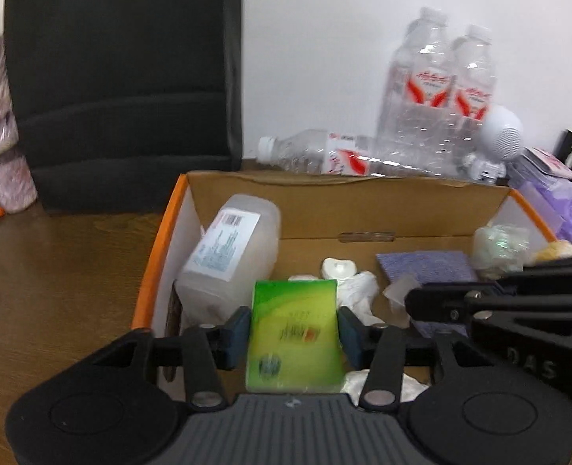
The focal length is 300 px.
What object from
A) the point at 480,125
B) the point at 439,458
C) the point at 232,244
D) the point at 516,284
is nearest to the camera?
the point at 439,458

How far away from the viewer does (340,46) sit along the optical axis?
29.3cm

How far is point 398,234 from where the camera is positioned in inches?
10.99

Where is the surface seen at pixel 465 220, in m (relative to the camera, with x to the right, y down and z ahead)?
(0.192, -0.014, 0.274)

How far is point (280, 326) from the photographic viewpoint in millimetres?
143

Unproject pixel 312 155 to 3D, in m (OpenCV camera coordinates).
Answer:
(0.027, -0.080, 0.296)

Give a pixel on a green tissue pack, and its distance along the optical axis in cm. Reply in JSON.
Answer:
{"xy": [293, 338], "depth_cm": 13.8}

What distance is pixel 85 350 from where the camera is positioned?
0.176 metres

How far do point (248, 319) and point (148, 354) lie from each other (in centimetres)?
6.7

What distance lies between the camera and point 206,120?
0.233 m

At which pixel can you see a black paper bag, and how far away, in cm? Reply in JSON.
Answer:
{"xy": [125, 81], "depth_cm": 20.3}

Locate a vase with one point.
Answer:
(3, 141)

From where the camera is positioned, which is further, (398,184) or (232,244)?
(398,184)

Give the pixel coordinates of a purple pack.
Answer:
[561,208]

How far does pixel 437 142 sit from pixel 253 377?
342mm

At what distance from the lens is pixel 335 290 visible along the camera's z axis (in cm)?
15.5

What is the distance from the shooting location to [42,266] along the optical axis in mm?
228

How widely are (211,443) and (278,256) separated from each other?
8.33 inches

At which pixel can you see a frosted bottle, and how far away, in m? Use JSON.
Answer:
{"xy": [228, 263], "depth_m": 0.166}

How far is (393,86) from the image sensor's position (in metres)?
0.308

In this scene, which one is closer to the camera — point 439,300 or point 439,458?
point 439,458

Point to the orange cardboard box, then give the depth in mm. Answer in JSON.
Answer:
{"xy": [153, 263], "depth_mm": 154}

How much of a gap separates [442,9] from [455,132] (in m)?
0.165
